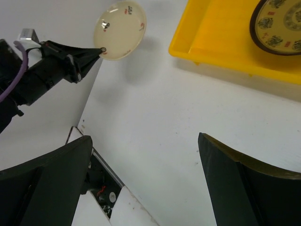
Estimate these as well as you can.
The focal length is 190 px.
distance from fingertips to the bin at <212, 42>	36.2 cm.
